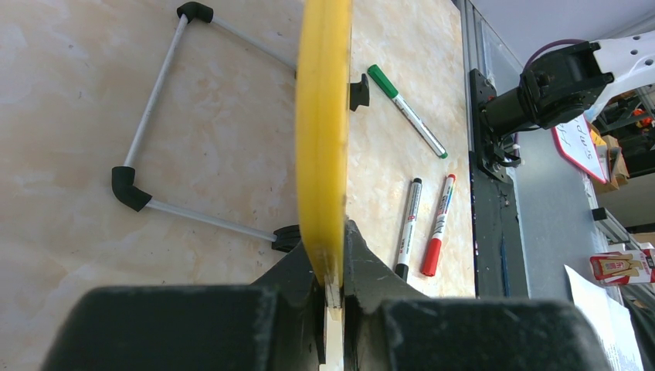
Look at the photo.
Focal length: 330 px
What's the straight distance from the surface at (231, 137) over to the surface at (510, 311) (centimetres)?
22.2 centimetres
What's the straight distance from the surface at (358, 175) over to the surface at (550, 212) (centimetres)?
48.2 centimetres
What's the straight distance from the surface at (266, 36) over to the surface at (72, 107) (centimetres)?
15.9 centimetres
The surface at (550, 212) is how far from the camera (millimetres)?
603 millimetres
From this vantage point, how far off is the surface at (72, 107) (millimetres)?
176 millimetres
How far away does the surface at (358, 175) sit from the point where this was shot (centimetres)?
30.4 centimetres
